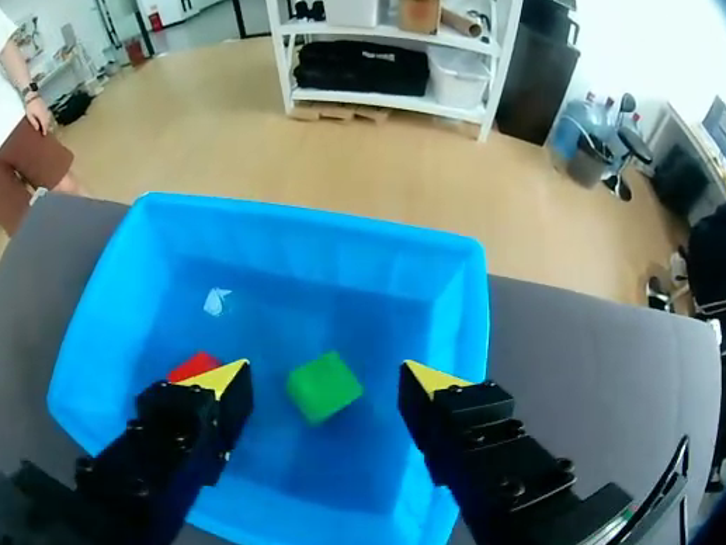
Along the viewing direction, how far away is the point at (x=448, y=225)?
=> 113.5 centimetres
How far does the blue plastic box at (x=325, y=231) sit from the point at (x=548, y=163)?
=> 173.6 centimetres
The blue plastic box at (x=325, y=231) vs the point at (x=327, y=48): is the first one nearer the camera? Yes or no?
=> yes
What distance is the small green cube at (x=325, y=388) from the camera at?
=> 16.0 centimetres
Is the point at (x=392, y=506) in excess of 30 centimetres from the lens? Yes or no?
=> no
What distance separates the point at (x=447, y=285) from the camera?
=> 17.8 centimetres
